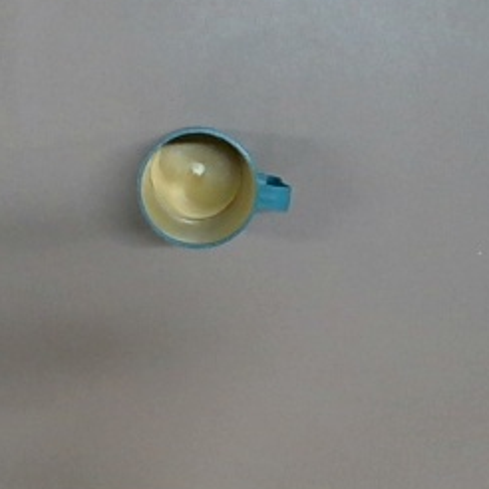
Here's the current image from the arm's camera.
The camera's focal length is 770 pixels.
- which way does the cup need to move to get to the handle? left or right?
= right
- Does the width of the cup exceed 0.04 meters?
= Yes.
